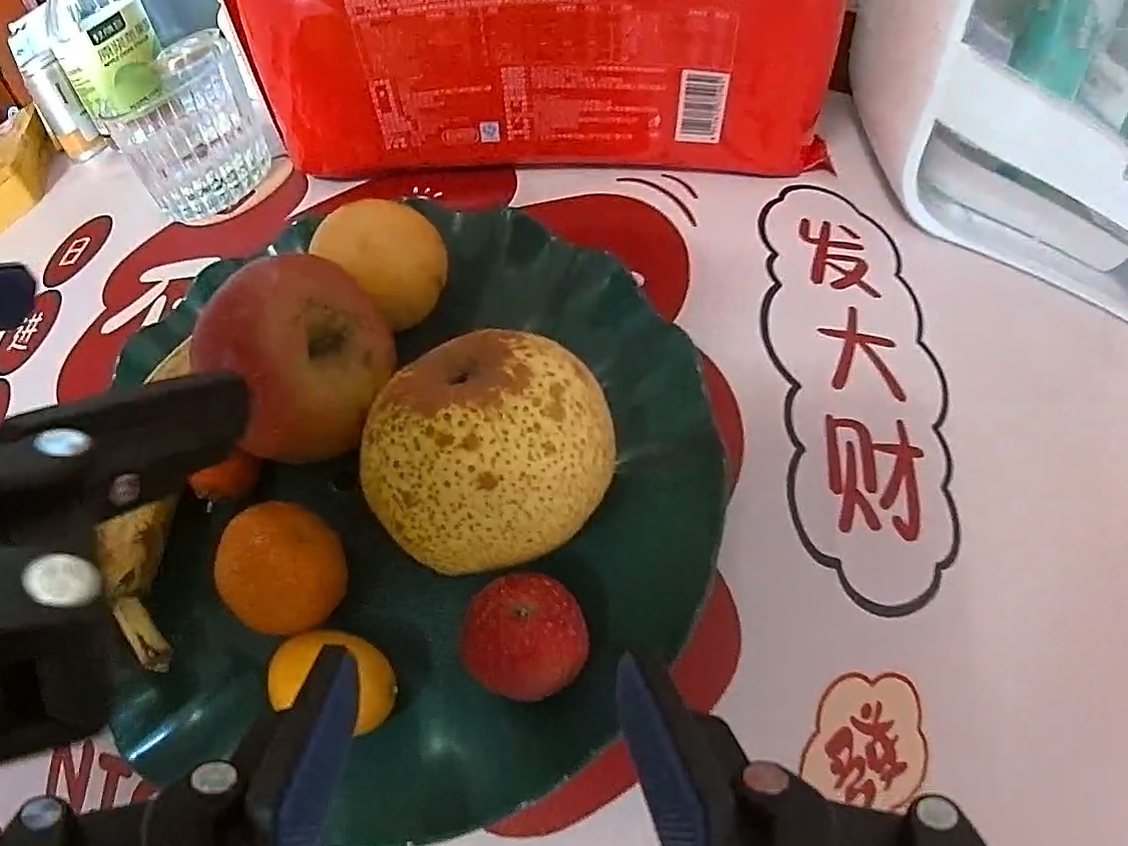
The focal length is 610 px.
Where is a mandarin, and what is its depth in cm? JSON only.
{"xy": [280, 566], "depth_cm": 15.8}
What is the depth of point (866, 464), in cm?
19.0
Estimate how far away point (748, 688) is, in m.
0.166
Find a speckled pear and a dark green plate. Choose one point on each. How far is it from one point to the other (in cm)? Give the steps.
Speckled pear: at (486, 451), depth ≈ 14.1 cm
Dark green plate: at (676, 371), depth ≈ 18.5 cm
Difference across the image ≈ 6.7 cm
Depth difference = 18.5 − 14.1 = 4.4 cm
Distance = √(difference across the image² + depth difference²) = √(6.7² + 4.4²) = 8.0 cm
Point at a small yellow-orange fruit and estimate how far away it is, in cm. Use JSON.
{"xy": [376, 672], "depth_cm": 15.6}
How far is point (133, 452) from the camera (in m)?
0.079
